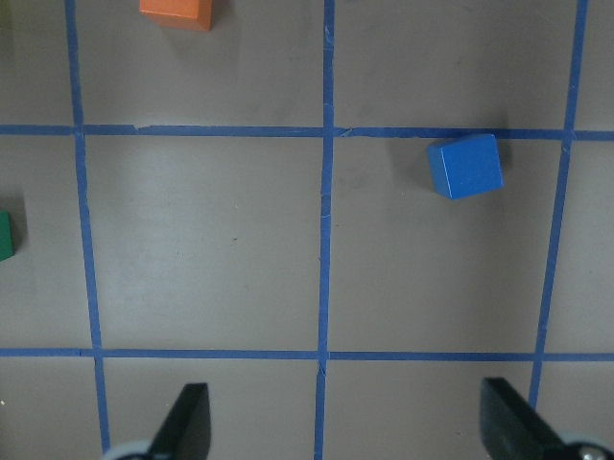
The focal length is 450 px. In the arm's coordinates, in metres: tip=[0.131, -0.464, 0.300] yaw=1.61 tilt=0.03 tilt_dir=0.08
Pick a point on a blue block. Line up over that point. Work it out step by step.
Blue block: pixel (465, 167)
Going straight down, the gripper lands at: (320, 244)
Gap right in the picture ≈ 0.128 m
Gap up in the picture ≈ 0.077 m
Picture right, in the arm's axes = (cos(yaw), sin(yaw)) = (cos(1.61), sin(1.61)) = (-0.039, 0.999)
Picture up, in the arm's axes = (-sin(yaw), cos(yaw)) = (-0.999, -0.039)
Move = gap right × picture right + gap up × picture up = 0.128 × (-0.039, 0.999) + 0.077 × (-0.999, -0.039) = (-0.082, 0.125) m
Target = tip + move = (0.131, -0.464) + (-0.082, 0.125) = (0.049, -0.339) m
Distance to move = √((-0.082)² + 0.125²) = 0.149 m
Lined up before the move (within 0.02 m)? 0.149 ≥ 0.02, so no
